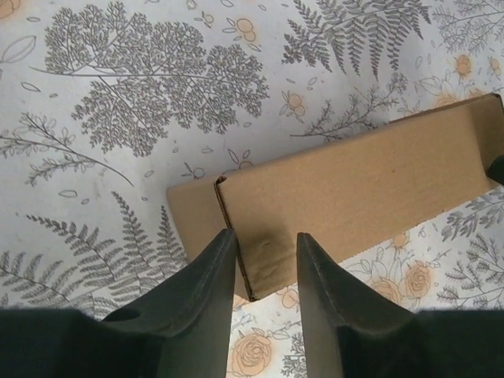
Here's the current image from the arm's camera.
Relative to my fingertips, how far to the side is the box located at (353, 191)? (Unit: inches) 1.5 in to the right, roughly.
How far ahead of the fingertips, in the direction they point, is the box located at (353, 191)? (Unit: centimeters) About 3.0 cm along the axis.
